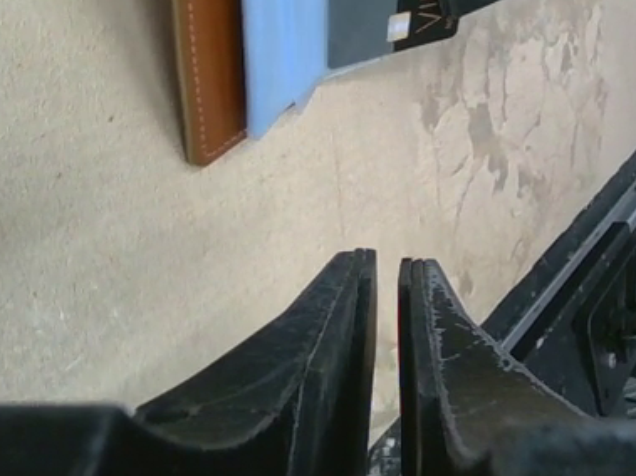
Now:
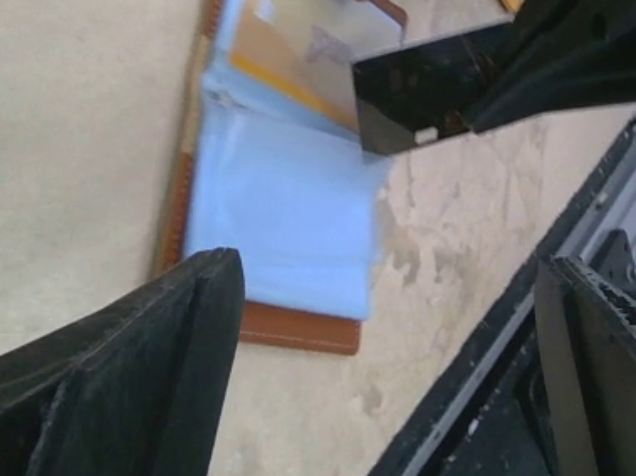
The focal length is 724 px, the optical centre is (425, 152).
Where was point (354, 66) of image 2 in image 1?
moved
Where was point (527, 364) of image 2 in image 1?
[584, 301]
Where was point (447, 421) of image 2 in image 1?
[518, 331]
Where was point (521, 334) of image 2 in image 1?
[578, 274]
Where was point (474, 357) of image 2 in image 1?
[542, 280]
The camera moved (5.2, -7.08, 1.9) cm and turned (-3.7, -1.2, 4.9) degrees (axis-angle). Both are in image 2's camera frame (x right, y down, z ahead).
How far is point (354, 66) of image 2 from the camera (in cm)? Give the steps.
Same point in image 1: it moved, so can't triangulate
Depth ≈ 26.7 cm
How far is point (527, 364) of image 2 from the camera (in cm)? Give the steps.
Same point in image 1: (584, 301)
Lens distortion: small
Without the rotation = (584, 301) rotated by (3.7, 1.2, -4.9) degrees = (608, 239)
Shift in y = 239 − 364 = -125 px
Pixels from centre = 239 − 152 = 87 px
Depth = (focal length × move down − pixels from centre × move ahead) ÷ shift = (724 × (-7.08) − 87 × 1.9) ÷ (-125) = (-5125.92 − 165.3) ÷ (-125) = -5291.22 ÷ (-125) = 42.3 cm
